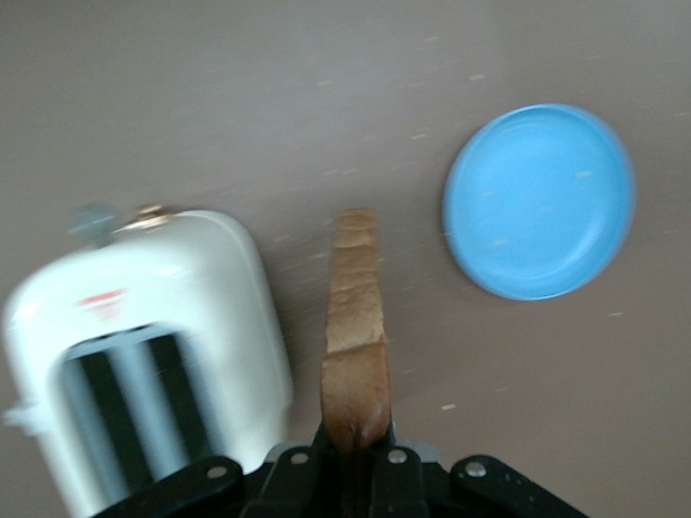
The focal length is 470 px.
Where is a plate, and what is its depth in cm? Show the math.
Location: (540, 200)
Edge pixels: (539, 104), (539, 299)
Apparent span = 299 - 104 = 195 px
Real span ~ 19.9 cm
Distance from the camera = focal length * real span / apparent span = 470 * 19.9 / 195 = 48.0 cm
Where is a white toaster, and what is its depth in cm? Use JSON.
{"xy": [148, 360], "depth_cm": 29.3}
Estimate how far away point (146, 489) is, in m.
0.102
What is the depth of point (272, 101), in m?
0.425
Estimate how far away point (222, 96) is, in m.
0.416
